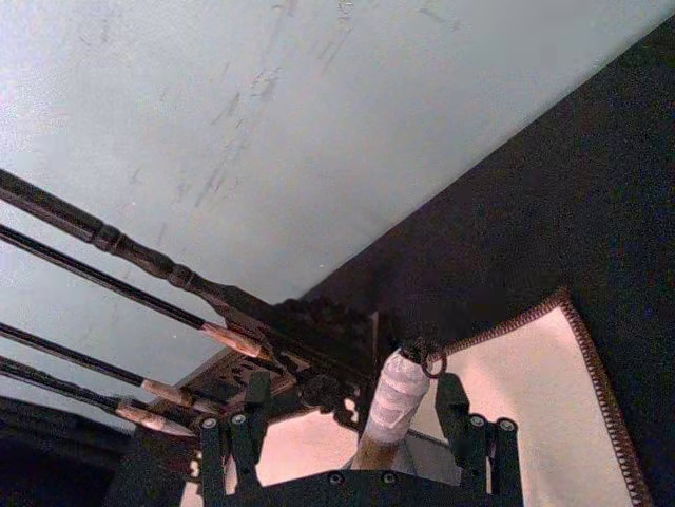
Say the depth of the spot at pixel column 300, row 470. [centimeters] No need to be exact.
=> 33 cm.
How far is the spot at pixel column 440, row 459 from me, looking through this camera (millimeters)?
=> Its depth is about 206 mm.
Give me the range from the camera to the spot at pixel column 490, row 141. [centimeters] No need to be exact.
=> Estimated at 33 cm.
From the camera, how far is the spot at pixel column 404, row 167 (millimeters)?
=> The depth is 358 mm.
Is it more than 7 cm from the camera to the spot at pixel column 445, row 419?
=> Yes
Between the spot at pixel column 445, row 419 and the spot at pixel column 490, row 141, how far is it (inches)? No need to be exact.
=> Close to 10 in.
